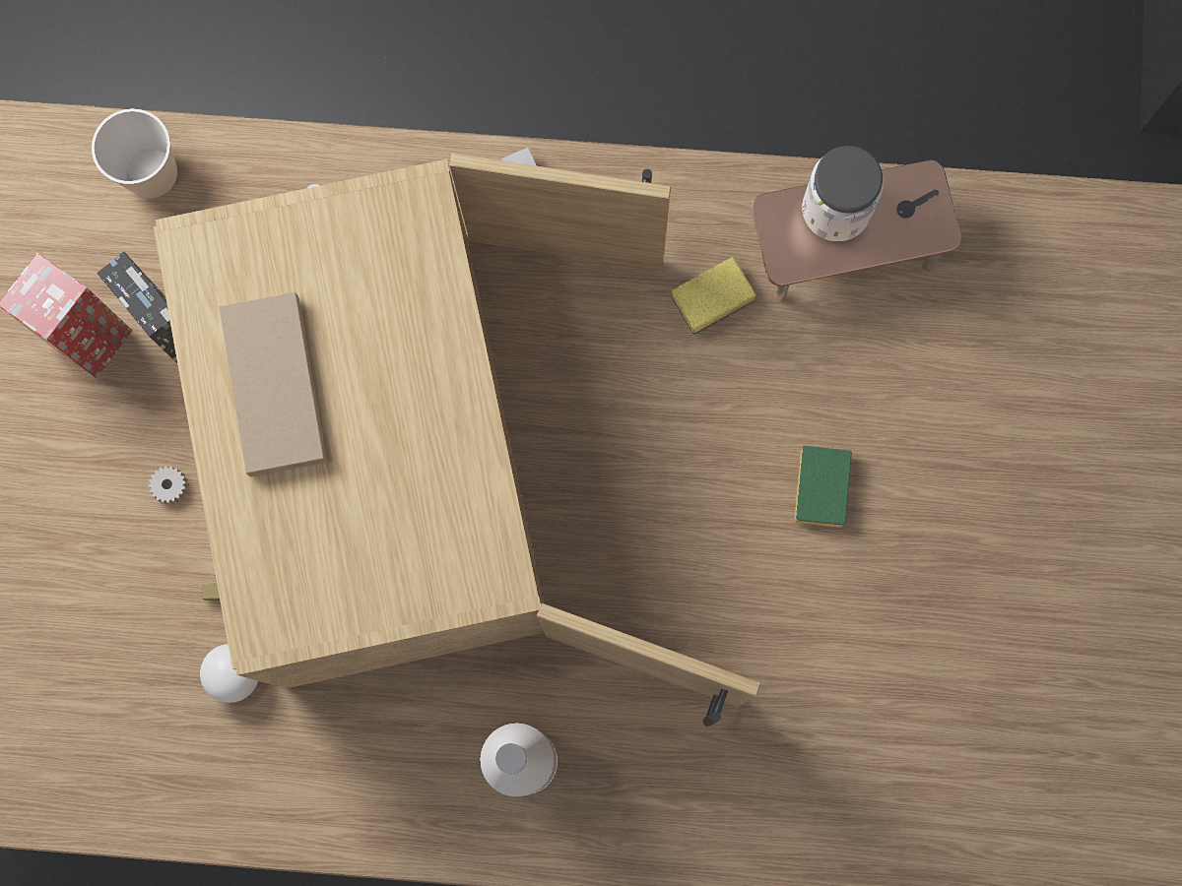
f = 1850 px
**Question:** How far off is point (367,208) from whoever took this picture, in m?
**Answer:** 1.95

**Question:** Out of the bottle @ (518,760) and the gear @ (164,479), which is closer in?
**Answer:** bottle

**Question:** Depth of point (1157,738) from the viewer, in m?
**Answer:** 2.12

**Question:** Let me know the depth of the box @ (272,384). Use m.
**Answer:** 1.89

